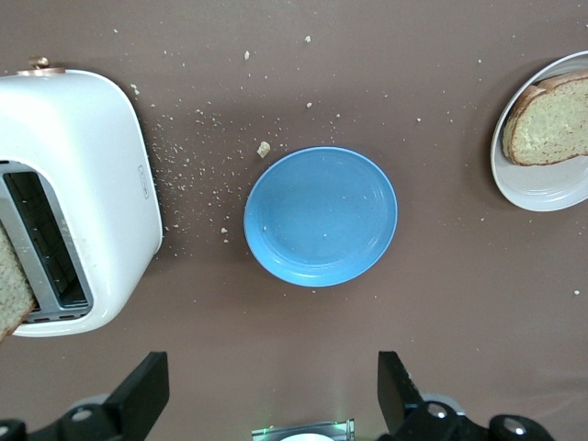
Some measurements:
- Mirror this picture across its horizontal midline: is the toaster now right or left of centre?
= left
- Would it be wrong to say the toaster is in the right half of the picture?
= yes
